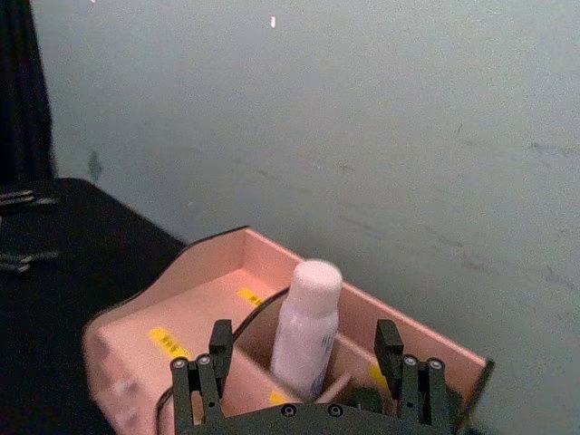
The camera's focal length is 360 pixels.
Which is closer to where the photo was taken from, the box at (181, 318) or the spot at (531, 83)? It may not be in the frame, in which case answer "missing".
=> The spot at (531, 83).
